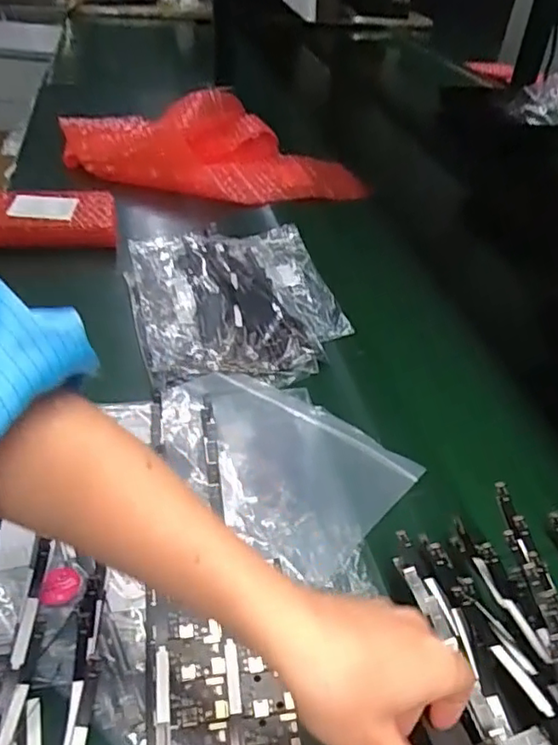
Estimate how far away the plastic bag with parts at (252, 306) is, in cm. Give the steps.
Endpoints: (133, 321), (350, 323)
True span ~ 22.1 cm
Apparent span = sqrt((350 - 133)**2 + (323 - 321)**2) = 217 px
Focal length ~ 600 px
Distance = focal length * true span / apparent span = 600 * 22.1 / 217 = 61.1 cm
